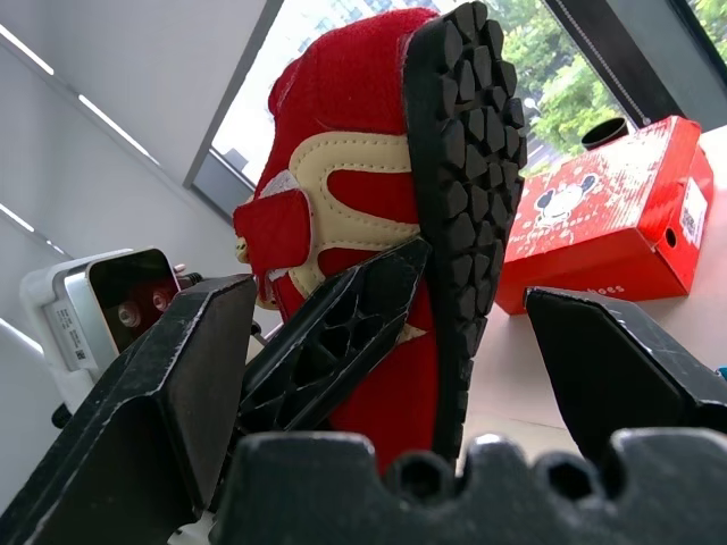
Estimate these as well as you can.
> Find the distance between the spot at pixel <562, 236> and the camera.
42.5 cm or so.
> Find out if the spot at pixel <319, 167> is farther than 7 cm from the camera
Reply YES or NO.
YES
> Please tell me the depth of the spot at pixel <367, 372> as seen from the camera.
10.9 cm, roughly.
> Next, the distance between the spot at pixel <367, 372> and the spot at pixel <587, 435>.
They're about 4.9 cm apart.
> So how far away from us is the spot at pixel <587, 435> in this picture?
8.1 cm from the camera.
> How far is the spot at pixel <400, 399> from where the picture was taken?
Its depth is about 12.2 cm.
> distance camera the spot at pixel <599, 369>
The depth is 7.8 cm.
